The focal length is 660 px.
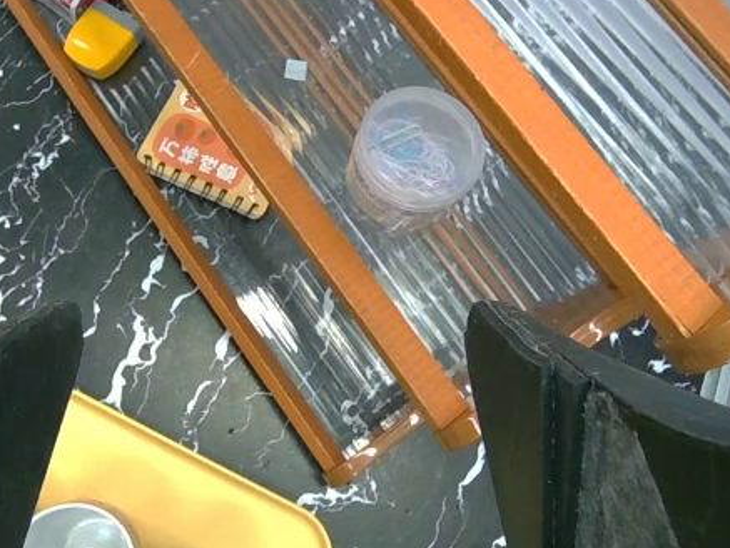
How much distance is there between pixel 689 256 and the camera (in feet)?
0.722

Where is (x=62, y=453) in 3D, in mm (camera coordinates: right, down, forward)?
(-197, 117, 418)

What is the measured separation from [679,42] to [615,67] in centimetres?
2.9

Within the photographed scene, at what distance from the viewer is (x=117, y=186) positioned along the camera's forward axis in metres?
0.472

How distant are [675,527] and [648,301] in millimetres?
144

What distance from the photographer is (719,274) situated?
217 mm

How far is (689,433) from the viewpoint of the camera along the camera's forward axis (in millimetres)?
74

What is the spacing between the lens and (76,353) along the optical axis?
14.2 centimetres

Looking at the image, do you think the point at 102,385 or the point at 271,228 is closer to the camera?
the point at 102,385

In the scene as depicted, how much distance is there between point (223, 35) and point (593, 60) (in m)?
0.206

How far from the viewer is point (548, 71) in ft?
0.743

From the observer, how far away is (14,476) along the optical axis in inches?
4.30

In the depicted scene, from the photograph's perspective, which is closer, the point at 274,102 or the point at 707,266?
the point at 707,266

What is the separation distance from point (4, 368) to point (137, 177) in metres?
0.367

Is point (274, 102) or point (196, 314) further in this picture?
point (196, 314)

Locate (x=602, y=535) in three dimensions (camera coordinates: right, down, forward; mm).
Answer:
(31, 34, 91)

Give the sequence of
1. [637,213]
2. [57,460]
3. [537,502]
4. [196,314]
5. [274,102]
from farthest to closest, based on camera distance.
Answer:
1. [196,314]
2. [57,460]
3. [274,102]
4. [637,213]
5. [537,502]

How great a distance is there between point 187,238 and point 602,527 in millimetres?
399

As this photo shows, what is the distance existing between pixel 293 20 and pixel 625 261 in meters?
0.241

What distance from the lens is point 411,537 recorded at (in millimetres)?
458

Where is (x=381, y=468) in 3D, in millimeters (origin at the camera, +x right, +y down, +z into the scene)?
(11, 134, 465)

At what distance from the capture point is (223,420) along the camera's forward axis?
17.68 inches

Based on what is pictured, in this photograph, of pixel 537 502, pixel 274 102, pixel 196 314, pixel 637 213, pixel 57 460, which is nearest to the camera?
pixel 537 502
